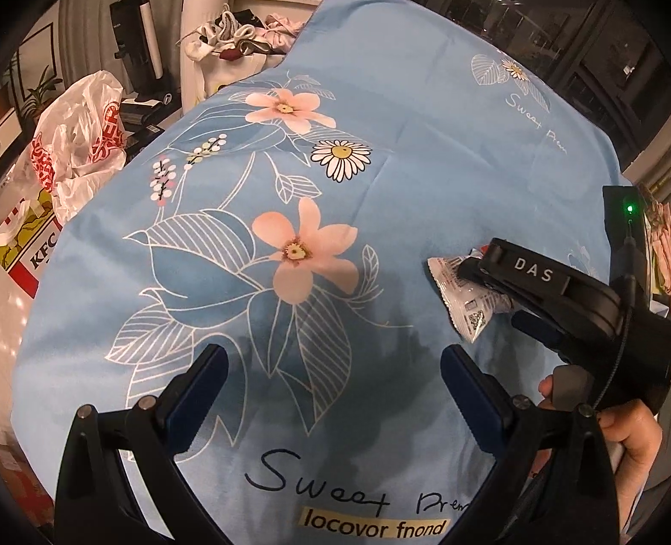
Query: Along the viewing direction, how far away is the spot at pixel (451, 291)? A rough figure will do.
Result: Around 0.19 m.
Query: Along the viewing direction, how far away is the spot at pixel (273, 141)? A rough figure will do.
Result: Around 0.22 m.
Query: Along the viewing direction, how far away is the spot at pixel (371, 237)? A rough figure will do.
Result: Around 0.20 m.
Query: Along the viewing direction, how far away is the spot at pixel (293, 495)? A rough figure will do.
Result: Around 0.11 m.
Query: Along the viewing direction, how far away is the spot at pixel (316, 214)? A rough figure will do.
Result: Around 0.20 m.
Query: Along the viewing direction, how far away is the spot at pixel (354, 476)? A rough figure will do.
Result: Around 0.12 m.
